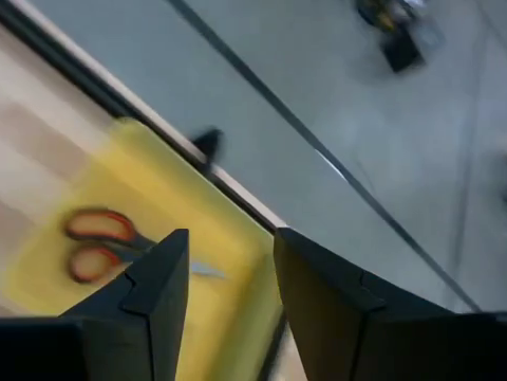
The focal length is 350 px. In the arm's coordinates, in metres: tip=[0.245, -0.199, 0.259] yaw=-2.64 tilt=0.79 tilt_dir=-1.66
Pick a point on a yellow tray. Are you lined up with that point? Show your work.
Yellow tray: pixel (139, 181)
Going straight down, the gripper lands at: (82, 272)
Gap right in the picture ≈ 0.053 m
Gap up in the picture ≈ 0.101 m
Picture right, in the arm's axes = (cos(yaw), sin(yaw)) = (cos(-2.64), sin(-2.64)) = (-0.877, -0.481)
Picture up, in the arm's axes = (-sin(yaw), cos(yaw)) = (0.481, -0.877)
Move = gap right × picture right + gap up × picture up = 0.053 × (-0.877, -0.481) + 0.101 × (0.481, -0.877) = (0.002, -0.114) m
Goal = tip + move = (0.245, -0.199) + (0.002, -0.114) = (0.247, -0.313) m
Distance to move = √(0.002² + (-0.114)²) = 0.114 m
Lined up (within 0.02 m)? 0.114 ≥ 0.02, so no
